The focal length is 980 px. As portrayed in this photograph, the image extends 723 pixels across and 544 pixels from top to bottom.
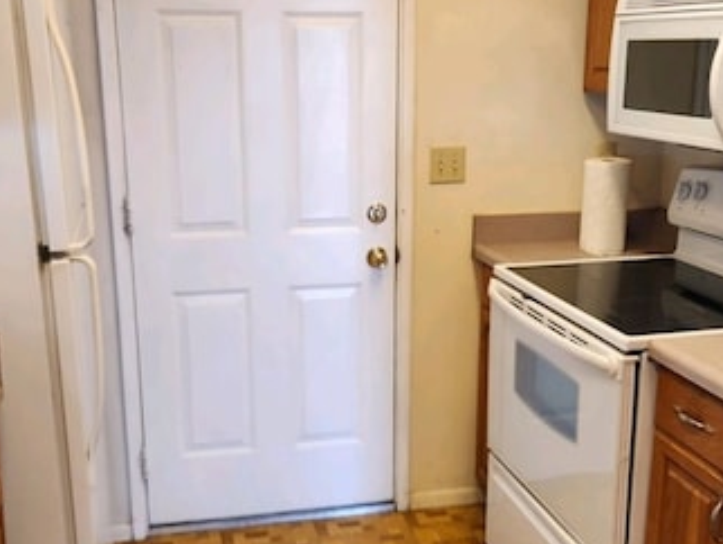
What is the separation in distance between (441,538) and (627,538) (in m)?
1.02

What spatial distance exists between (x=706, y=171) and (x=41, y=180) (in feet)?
5.71

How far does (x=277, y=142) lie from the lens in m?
2.93

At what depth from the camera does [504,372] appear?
274cm

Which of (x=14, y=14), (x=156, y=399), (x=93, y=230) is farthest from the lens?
(x=156, y=399)

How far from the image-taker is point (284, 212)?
2.98 m

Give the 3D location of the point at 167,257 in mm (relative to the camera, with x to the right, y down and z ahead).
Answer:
(-583, -43, 2934)

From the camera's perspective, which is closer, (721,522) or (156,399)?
(721,522)

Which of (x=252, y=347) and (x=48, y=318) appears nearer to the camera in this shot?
(x=48, y=318)

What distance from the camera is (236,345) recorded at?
9.99ft

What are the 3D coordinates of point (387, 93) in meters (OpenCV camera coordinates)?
(0.08, -0.54, 2.97)

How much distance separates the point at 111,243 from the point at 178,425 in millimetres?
616

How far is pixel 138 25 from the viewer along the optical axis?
2775mm

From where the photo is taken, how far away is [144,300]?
9.65 feet

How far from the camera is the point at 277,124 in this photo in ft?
9.59

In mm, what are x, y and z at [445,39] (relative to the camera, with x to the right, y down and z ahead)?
(255, -702, 2972)

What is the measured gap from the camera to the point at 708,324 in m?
2.17

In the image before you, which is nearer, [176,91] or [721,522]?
[721,522]

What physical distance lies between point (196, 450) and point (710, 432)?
1722 mm

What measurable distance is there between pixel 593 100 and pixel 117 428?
1.81m

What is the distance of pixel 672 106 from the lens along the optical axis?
242 centimetres

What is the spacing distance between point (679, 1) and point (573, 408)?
101cm

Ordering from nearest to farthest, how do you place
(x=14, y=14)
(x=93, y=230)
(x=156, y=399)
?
(x=14, y=14)
(x=93, y=230)
(x=156, y=399)
